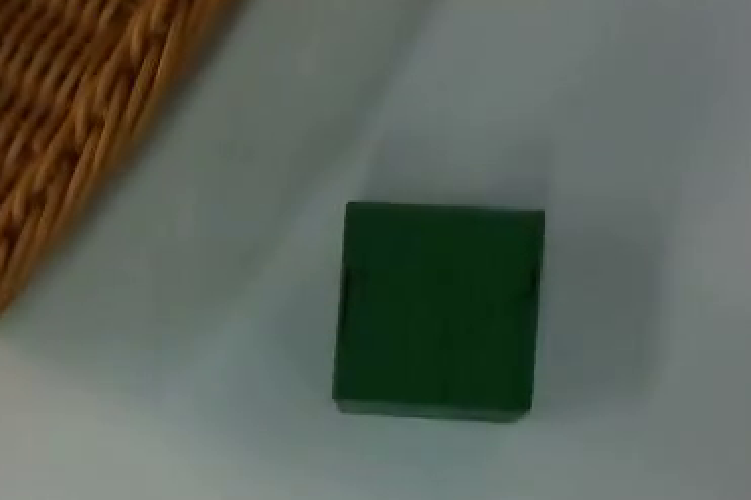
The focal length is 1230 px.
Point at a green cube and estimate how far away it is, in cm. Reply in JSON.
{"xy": [436, 341], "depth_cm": 29.7}
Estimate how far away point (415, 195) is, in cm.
34.9
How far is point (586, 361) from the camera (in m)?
0.339
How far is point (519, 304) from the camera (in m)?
0.295
